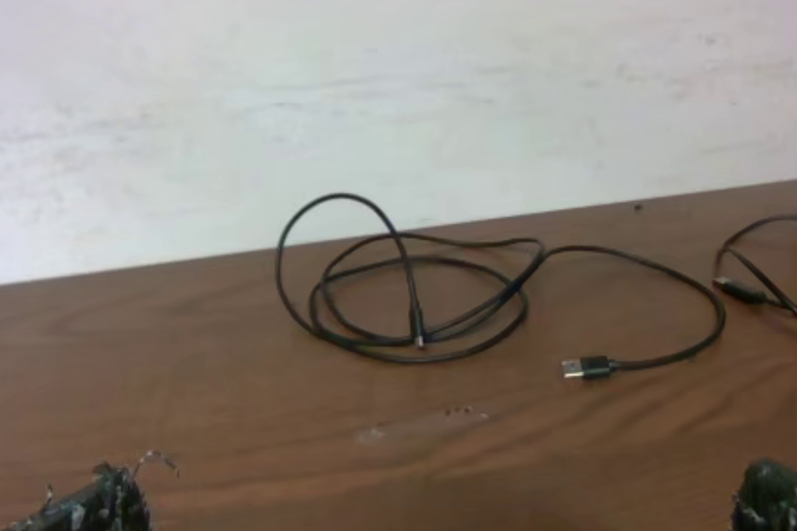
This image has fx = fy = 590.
If the hand keeps moving straight where it points, how far until the fingertips are level with the coil @ x=420, y=284? No need to be exact. Reply in plain English.
=> 0.41 metres ahead.
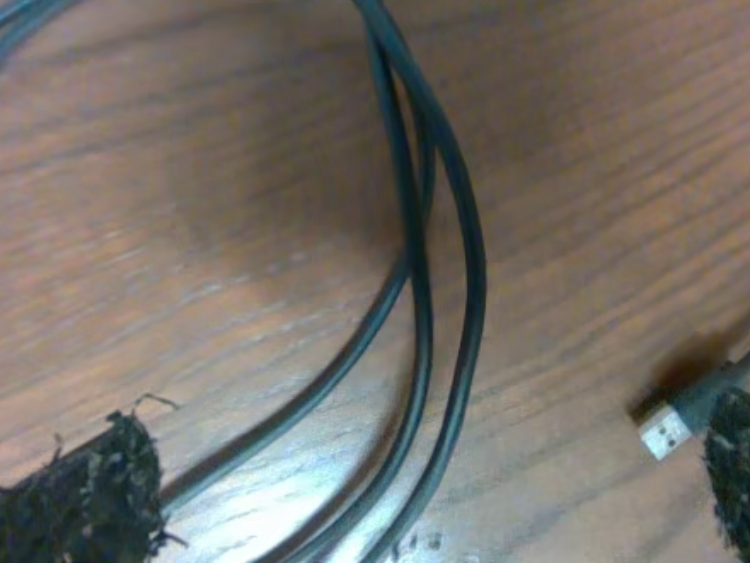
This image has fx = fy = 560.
If the hand keeps moving straight where it points, how far until the fingertips are level with the silver-tipped plug @ x=665, y=430? No need to be exact. Reply in plain English.
=> 0.05 metres ahead.
